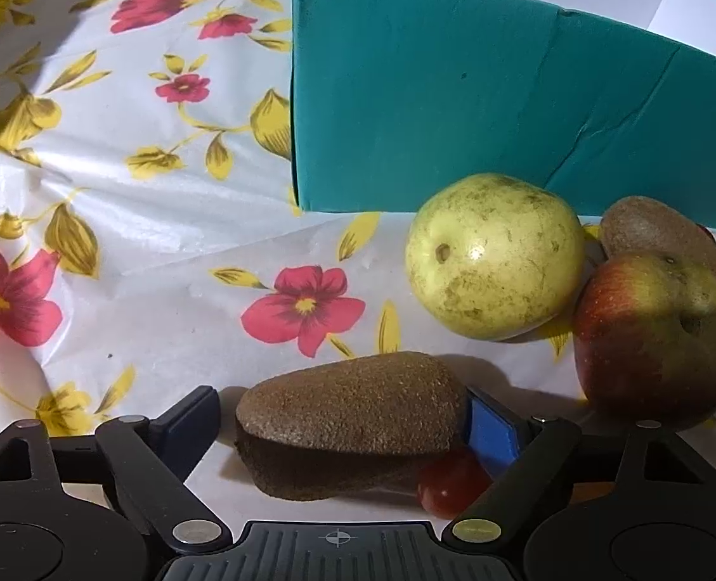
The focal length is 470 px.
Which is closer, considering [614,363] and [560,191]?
[614,363]

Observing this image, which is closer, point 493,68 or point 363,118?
point 493,68

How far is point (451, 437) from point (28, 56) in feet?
1.202

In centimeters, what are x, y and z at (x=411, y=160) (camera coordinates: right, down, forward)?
(2.1, -4.9, 17.5)

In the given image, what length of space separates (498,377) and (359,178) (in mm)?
95

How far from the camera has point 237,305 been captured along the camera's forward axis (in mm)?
179

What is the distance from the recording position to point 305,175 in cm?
18.3

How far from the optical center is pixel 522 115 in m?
0.153

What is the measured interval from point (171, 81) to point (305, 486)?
0.233m

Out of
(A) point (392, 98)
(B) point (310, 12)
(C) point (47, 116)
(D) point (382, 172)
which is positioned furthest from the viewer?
(C) point (47, 116)

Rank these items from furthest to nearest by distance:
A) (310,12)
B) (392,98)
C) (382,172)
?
1. (382,172)
2. (392,98)
3. (310,12)

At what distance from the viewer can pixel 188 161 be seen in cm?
21.2

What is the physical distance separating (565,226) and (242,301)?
0.394 ft

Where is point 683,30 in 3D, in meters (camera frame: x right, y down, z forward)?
(0.259, -0.200, 0.263)

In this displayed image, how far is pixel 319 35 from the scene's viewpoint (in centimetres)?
12.7

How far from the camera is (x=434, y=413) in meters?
0.122

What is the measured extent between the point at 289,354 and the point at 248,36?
0.700 feet

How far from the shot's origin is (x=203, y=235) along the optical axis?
0.192 m

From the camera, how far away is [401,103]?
0.491ft

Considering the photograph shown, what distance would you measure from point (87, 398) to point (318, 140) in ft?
0.429

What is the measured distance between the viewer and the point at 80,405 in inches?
6.06

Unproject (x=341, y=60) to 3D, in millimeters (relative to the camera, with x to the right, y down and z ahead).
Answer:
(-5, -71, 135)

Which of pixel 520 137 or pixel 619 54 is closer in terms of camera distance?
pixel 619 54
